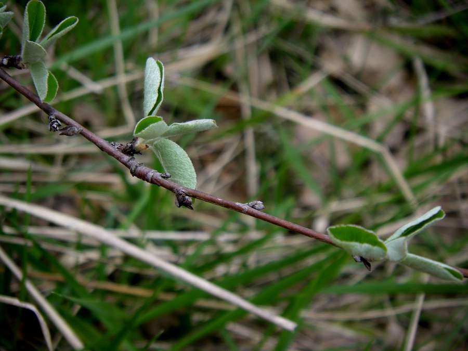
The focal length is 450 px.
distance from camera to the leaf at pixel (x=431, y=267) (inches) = 5.7
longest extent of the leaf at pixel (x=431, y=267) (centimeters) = 2.0
